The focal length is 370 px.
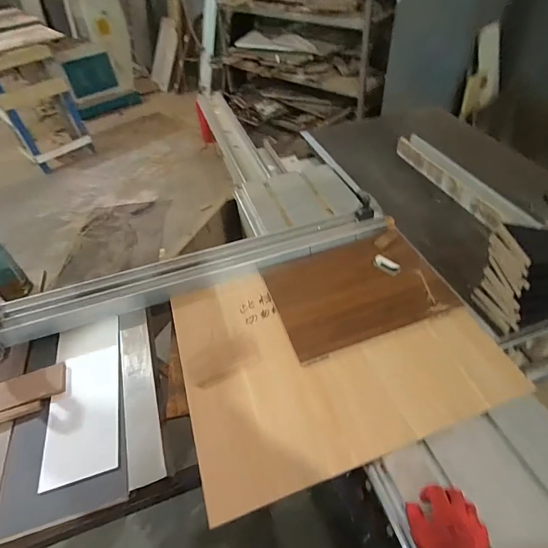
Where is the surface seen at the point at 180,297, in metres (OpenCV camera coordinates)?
(-0.244, 0.061, 0.963)

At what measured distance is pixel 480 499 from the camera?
607 mm

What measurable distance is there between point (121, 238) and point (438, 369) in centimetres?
208.5

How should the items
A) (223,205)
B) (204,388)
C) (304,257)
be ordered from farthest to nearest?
(223,205)
(304,257)
(204,388)

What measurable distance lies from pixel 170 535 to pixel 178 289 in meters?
0.889

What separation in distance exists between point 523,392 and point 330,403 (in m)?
0.368

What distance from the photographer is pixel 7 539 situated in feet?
2.225

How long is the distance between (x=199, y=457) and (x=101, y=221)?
6.994 ft

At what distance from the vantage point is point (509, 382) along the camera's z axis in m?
0.703

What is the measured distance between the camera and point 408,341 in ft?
2.656

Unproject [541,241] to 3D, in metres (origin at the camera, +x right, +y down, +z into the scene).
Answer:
(0.575, -0.070, 0.767)

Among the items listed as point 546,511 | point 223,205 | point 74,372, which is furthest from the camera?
point 223,205

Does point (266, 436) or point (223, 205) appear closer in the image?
point (266, 436)

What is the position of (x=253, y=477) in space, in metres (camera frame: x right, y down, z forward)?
(-0.037, 0.373, 0.675)

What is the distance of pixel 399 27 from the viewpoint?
2092 millimetres

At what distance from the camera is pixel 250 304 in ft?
3.067

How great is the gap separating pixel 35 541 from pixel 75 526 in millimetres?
70

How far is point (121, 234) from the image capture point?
2347mm

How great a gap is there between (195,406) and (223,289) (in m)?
0.319

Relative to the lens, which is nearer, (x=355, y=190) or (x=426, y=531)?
(x=426, y=531)

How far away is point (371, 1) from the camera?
6.730ft

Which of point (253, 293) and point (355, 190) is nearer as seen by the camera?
point (253, 293)

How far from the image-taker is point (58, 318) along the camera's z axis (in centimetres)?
93.8
